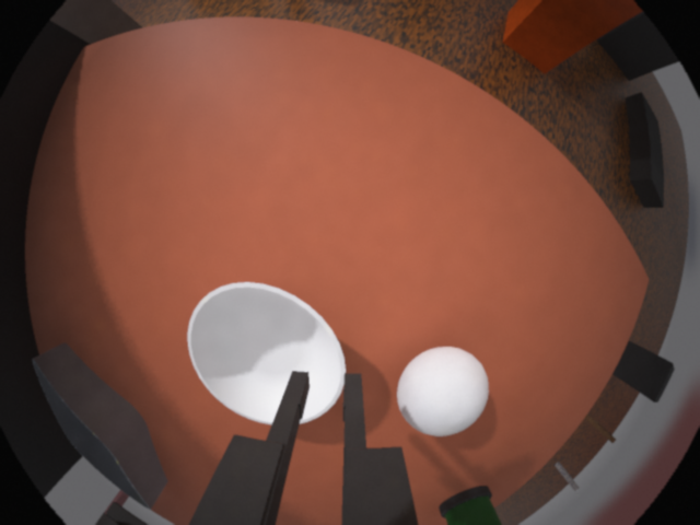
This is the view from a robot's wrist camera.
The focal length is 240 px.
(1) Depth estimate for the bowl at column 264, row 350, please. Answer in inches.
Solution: 6.7 inches
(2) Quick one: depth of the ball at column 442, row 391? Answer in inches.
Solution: 4.7 inches
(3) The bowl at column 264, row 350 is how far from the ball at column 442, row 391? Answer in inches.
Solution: 5.2 inches
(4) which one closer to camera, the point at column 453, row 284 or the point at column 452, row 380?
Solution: the point at column 452, row 380
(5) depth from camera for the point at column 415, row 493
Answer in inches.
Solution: 8.4 inches
